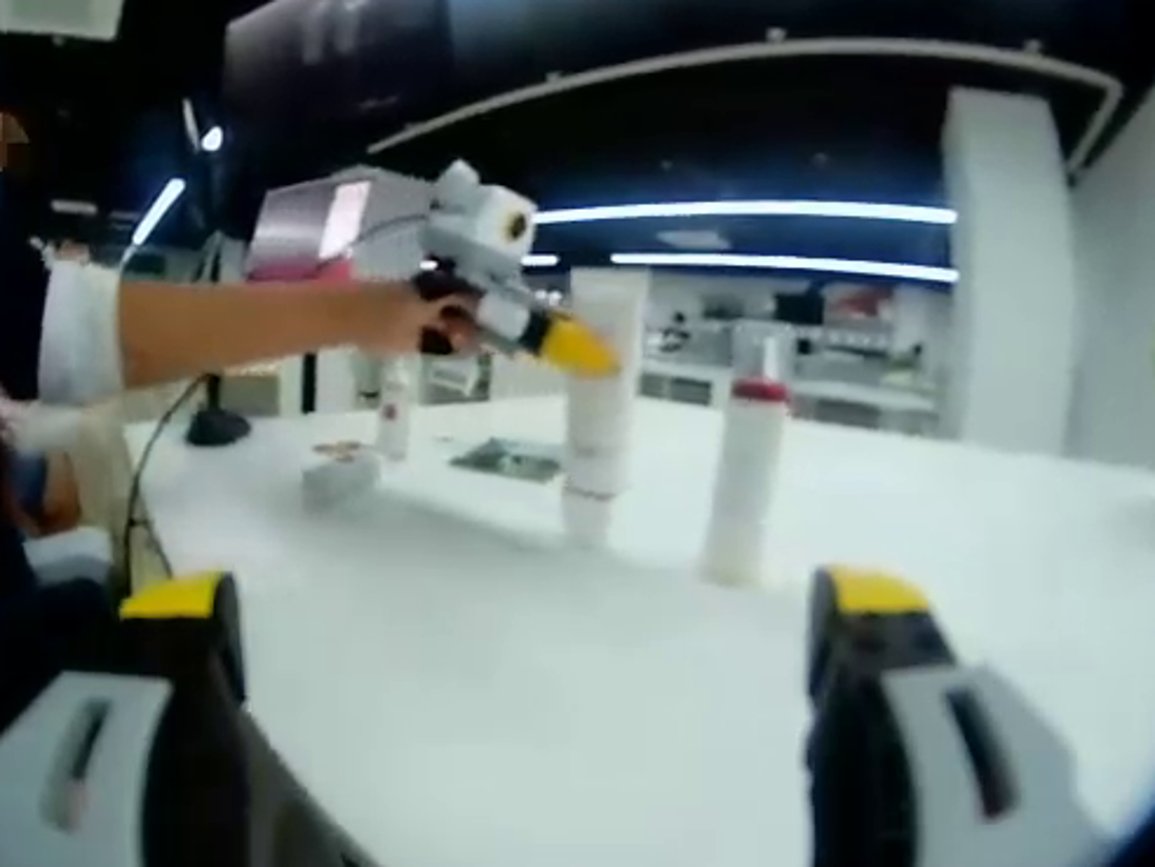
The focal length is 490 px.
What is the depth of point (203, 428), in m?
0.462
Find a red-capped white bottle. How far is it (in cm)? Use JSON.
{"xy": [733, 560], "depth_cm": 27.6}
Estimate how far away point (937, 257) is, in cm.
385.4
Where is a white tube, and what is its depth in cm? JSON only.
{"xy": [609, 304], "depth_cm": 32.1}
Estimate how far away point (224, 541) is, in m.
0.265
